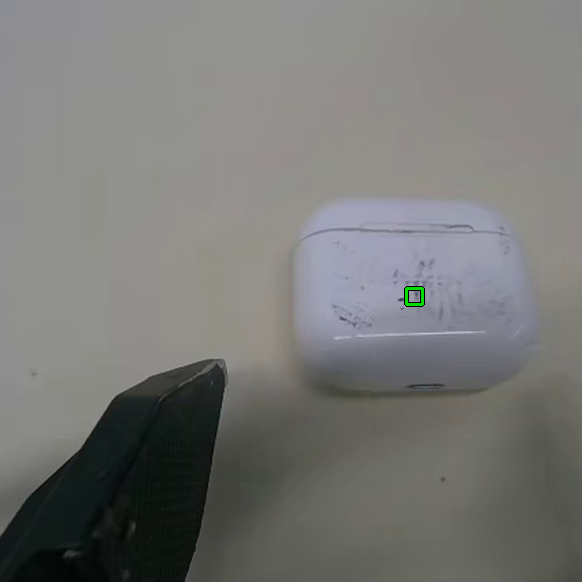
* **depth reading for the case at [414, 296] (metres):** 0.100
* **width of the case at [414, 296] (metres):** 0.046
